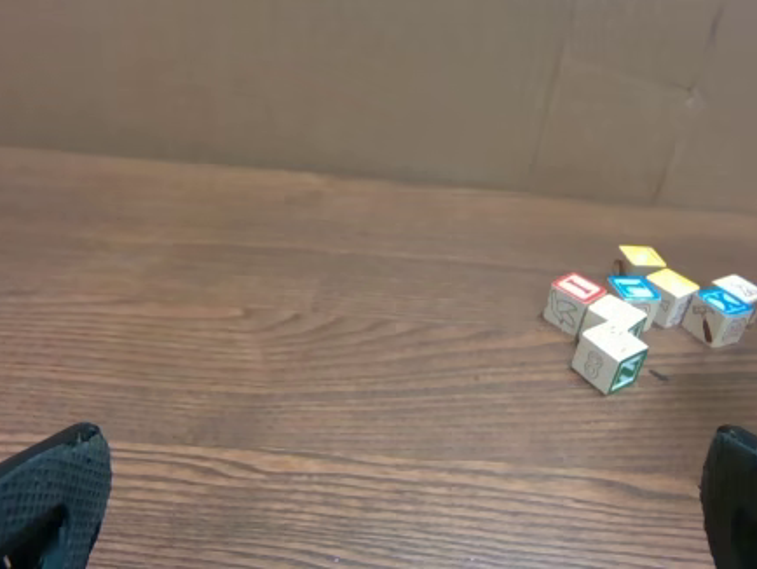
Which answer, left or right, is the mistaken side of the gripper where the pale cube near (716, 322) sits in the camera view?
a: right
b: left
b
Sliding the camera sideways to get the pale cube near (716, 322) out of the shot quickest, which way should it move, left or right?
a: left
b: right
a
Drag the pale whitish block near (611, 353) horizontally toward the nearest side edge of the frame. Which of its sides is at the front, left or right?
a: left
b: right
b
